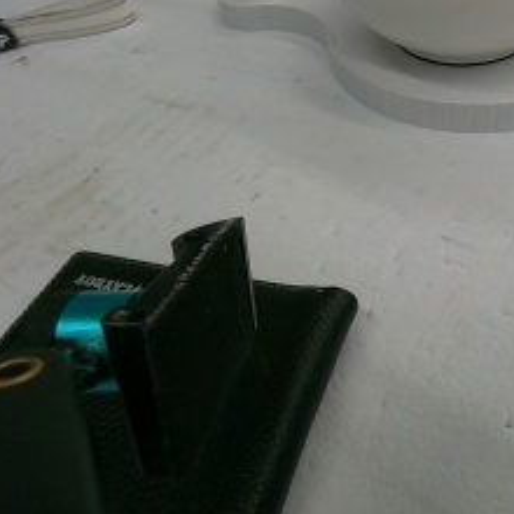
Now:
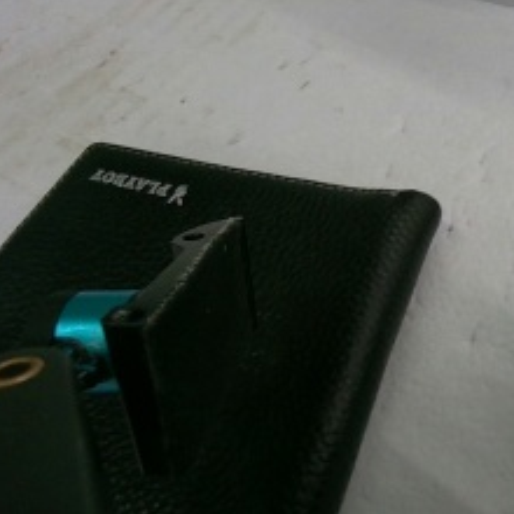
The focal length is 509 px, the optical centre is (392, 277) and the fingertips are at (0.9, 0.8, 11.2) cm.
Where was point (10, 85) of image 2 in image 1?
[6, 200]
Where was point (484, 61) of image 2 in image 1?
[402, 174]
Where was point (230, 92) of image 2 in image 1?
[194, 203]
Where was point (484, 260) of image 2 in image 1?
[395, 339]
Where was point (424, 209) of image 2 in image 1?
[343, 302]
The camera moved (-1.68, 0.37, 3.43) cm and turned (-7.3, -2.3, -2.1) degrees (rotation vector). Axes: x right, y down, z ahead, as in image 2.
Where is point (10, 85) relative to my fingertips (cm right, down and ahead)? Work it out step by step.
Match in image 1: (6, 200)
Lens distortion: small
With the camera's turn undone = (6, 200) rotated by (7.3, 2.3, 2.1) degrees = (31, 121)
Disparity in y = 121 - 85 = 36 px
Pixels from centre = 121 - 277 = -156 px
Depth = (focal length * move down - pixels from centre * move ahead) / disparity = (509 * 0.37 - (-156) * 3.43) / 36 = (188.33 - (-535.08)) / 36 = 723.41 / 36 = 20.1 cm
Right of the camera ≈ -15.3 cm
Down from the camera ≈ -7.7 cm
Offset = (right, down, depth) - fingertips = (-15.3, -7.7, 20.1) - (0.9, 0.8, 11.2) = (-16.2, -8.5, 8.9) cm
Would the fingertips close on that exact spot? no
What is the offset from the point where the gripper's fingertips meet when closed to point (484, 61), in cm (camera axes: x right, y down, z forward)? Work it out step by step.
Match in image 1: (402, 174)
Lens distortion: small
With the camera's turn undone = (402, 174) rotated by (7.3, 2.3, 2.1) degrees = (428, 105)
Disparity in x = 428 - 484 = -56 px
Pixels from centre = 428 - 392 = 36 px
Depth = (focal length * move right - pixels from centre * move ahead) / disparity = (509 * (-1.68) - 36 * 3.43) / (-56) = (-855.12 - 123.48) / (-56) = -978.6 / (-56) = 17.5 cm
Right of the camera = (x - centre x) * depth / focal length = (484 - 392) * 17.5 / 509 = 3.2 cm
Down from the camera = (y - centre y) * depth / focal length = (61 - 277) * 17.5 / 509 = -7.4 cm
Offset = (right, down, depth) - fingertips = (3.2, -7.4, 17.5) - (0.9, 0.8, 11.2) = (2.3, -8.2, 6.3) cm
Would the fingertips close on that exact spot? no
